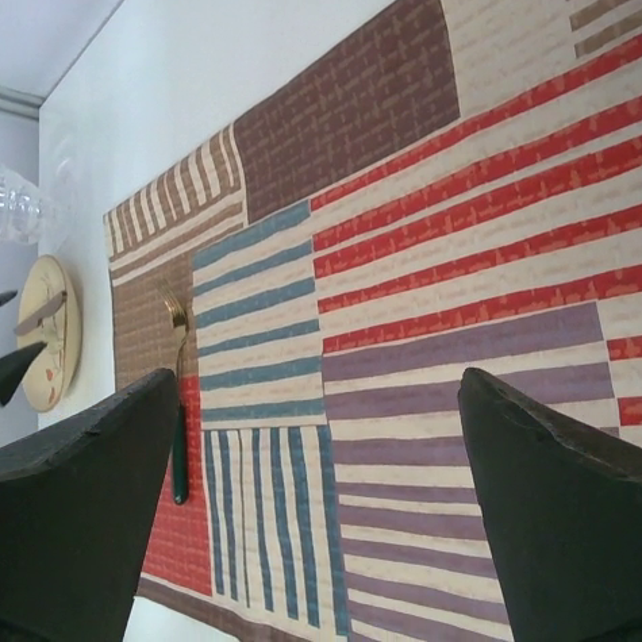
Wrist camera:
Query: Are the gripper and the placemat near 500,185 aligned to within 0.047m?
Result: No.
Query: Along the approach vector, what's the offset from the TCP to the placemat near 500,185 in metres? Just the number.
Result: 0.126
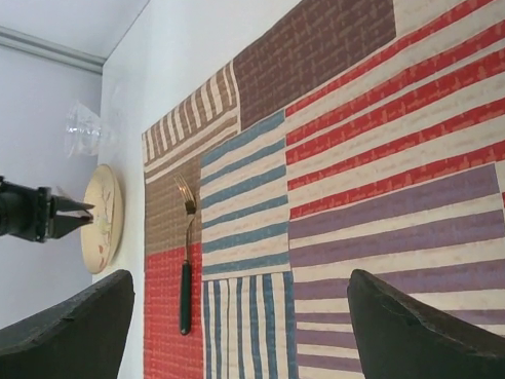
Query: Along the approach vector, what's the offset from the TCP to the placemat near 383,138 in metres? Just the number.
Result: 0.143
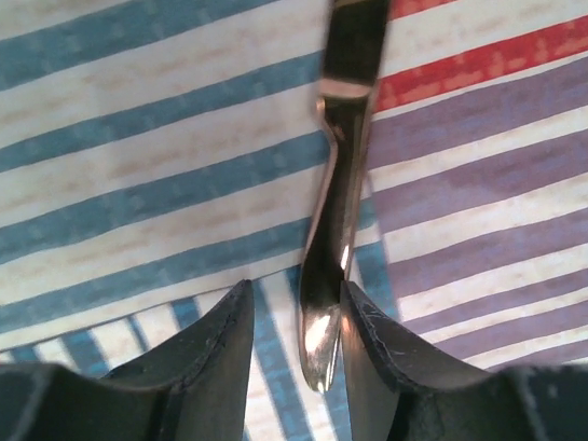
Query: Along the approach vector, what's the offset from the TCP to the knife near 353,53 in metres? Just the number.
Result: 0.048
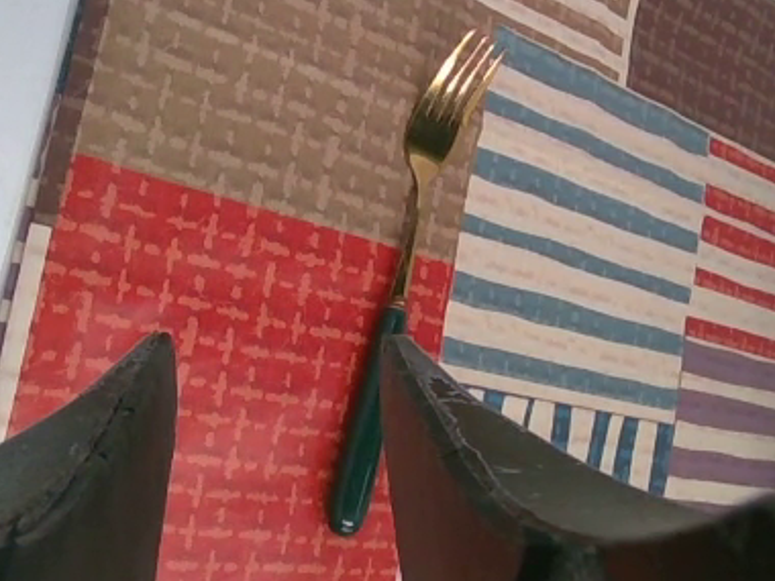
Query: Along the approach vector, what's the offset from the TCP to the fork near 441,111 in metres? Just the number.
Result: 0.162
